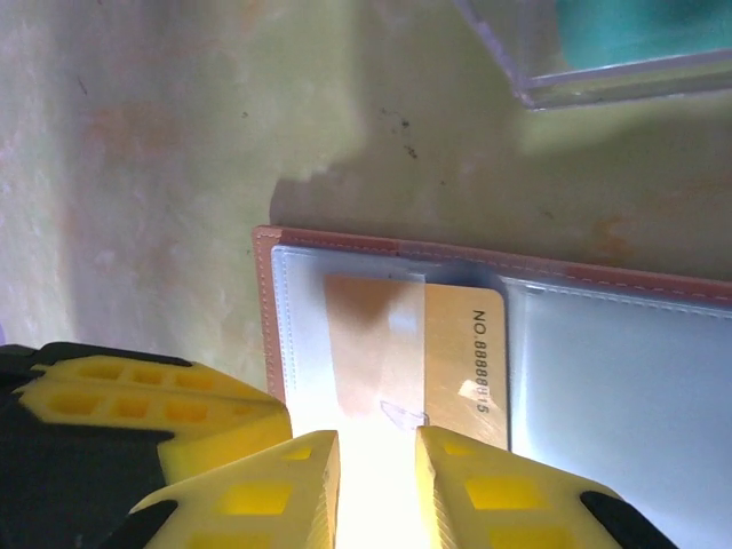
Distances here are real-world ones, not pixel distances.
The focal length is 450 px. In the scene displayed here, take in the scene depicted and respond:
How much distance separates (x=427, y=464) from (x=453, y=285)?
0.046 metres

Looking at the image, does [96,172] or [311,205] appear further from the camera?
[96,172]

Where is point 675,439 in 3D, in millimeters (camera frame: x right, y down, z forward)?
(61, 33, 88)

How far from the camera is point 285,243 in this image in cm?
14.7

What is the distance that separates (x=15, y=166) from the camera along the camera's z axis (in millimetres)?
305

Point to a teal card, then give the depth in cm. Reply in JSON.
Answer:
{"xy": [641, 34], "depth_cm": 7.2}

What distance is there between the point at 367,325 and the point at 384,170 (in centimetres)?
4.5

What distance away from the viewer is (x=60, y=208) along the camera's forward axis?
0.894ft

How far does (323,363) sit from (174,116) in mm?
112

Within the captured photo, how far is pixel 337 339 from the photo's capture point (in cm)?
14.1

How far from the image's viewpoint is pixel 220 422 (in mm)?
108

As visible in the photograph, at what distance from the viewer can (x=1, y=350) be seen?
0.383 feet

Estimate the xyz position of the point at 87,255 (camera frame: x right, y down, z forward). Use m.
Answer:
(-0.168, -0.012, 0.263)

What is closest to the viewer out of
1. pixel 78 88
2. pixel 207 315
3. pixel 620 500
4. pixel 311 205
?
pixel 620 500

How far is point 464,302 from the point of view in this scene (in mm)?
109

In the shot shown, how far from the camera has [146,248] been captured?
21.3cm

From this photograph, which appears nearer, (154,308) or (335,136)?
(335,136)

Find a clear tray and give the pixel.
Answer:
(595, 80)

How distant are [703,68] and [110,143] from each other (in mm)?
229
